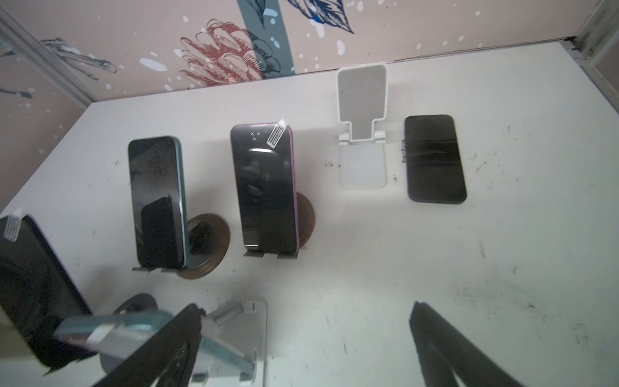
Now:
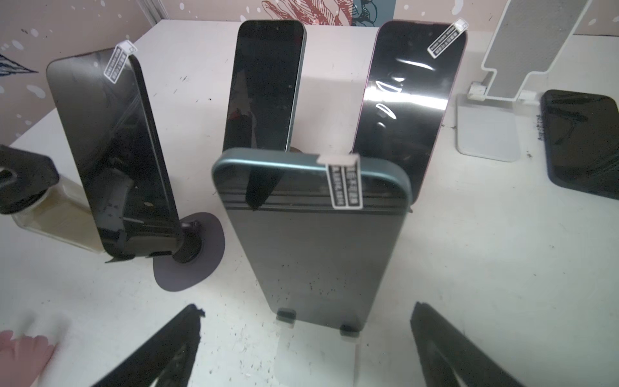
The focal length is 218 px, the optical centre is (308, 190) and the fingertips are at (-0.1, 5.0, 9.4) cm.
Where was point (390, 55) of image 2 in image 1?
[244, 148]
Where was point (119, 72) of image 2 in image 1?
[17, 231]
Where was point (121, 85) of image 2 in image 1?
[21, 240]
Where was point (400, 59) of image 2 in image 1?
[252, 149]
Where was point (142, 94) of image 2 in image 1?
[40, 240]
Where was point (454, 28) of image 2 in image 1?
[279, 126]
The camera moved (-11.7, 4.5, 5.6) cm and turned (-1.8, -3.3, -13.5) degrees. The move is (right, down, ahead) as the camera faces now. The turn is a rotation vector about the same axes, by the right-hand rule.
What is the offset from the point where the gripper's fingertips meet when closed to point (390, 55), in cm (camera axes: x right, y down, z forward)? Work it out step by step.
Same point in image 1: (244, 148)
Lens distortion: small
With the camera's turn undone = (244, 148) rotated by (1.8, 3.3, 13.5) degrees = (269, 129)
Parallax in x = 269 - 390 = -121 px
Pixels from centre = 269 - 308 = -39 px
Depth = (focal length × move right - pixels from centre × move ahead) / parallax = (218 × (-11.7) - (-39) × 5.6) / (-121) = (-2550.6 - (-218.4)) / (-121) = -2332.2 / (-121) = 19.3 cm
Right of the camera ≈ 7.3 cm
Down from the camera ≈ -11.2 cm
From the fingertips = (right, down, depth) - fingertips = (7.3, -11.2, 19.3) - (-0.1, 5.0, 9.4) = (7.4, -16.2, 9.9) cm
Between the fingers? no
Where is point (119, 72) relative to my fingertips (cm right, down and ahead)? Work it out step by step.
Same point in image 1: (17, 231)
Lens distortion: small, but non-square pixels can throw off triangulation
Estimated depth ≈ 15.2 cm
Right of the camera ≈ -13.2 cm
Down from the camera ≈ -7.7 cm
From the fingertips = (right, down, depth) - fingertips = (-13.2, -7.7, 15.2) - (-0.1, 5.0, 9.4) = (-13.1, -12.7, 5.8) cm
Between the fingers? no
